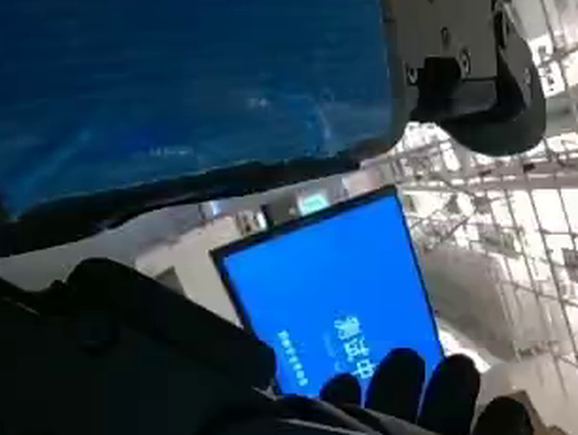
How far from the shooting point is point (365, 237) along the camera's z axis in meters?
1.240

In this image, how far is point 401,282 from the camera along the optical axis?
1243 mm

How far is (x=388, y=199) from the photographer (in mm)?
1246

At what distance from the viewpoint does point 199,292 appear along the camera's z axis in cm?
124.6
